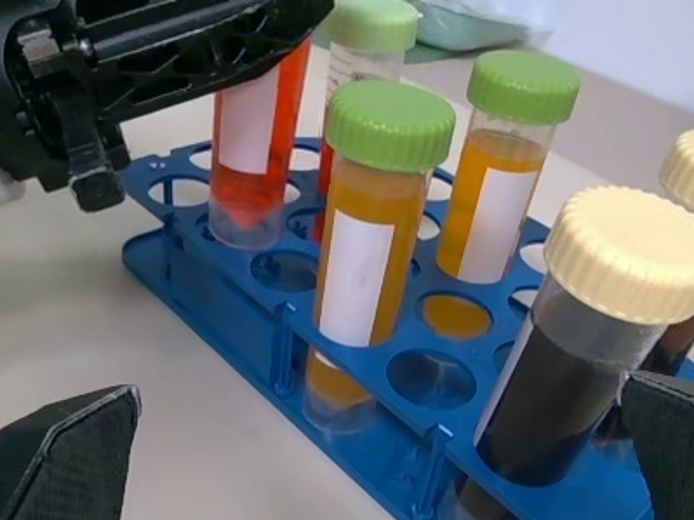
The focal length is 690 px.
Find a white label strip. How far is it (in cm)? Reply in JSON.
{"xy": [503, 200], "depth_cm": 23.9}
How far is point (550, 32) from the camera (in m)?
0.63
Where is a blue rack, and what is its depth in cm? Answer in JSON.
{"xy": [244, 301], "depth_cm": 24.9}
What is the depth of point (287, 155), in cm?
25.3
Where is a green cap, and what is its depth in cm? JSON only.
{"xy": [387, 124], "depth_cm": 17.5}
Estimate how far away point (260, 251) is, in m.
0.26
